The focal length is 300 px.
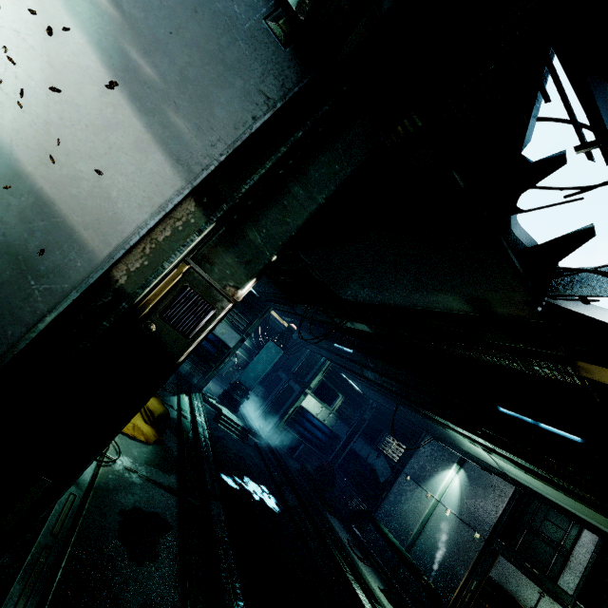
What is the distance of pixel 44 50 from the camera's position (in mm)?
1100

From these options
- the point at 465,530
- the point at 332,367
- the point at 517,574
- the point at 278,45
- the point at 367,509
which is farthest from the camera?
the point at 332,367

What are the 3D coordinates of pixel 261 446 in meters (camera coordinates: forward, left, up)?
(12.44, 1.73, -5.85)

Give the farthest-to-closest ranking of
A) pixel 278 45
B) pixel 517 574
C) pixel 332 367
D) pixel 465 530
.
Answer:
pixel 332 367
pixel 465 530
pixel 517 574
pixel 278 45

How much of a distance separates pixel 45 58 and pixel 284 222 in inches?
41.4

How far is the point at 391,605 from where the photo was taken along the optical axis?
24.7 feet

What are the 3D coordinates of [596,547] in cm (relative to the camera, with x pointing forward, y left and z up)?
(701, -674, -562)

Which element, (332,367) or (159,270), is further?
(332,367)

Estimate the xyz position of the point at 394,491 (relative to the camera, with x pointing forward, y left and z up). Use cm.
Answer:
(1123, -335, -693)

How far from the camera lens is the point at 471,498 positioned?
9391mm

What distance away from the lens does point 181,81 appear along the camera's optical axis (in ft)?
4.19

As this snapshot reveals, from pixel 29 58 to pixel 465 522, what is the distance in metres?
12.3

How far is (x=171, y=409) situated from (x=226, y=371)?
7.69 meters

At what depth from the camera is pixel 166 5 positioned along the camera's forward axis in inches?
48.8

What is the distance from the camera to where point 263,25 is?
4.57 feet

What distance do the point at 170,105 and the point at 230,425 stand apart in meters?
12.0

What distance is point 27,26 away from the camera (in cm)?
108

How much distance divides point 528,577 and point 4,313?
37.0 feet

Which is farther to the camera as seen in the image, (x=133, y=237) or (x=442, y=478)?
(x=442, y=478)

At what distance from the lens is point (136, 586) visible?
3.13 meters

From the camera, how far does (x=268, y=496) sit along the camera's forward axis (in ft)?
31.0

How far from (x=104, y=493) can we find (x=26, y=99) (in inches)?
177

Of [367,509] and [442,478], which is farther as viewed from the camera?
[367,509]
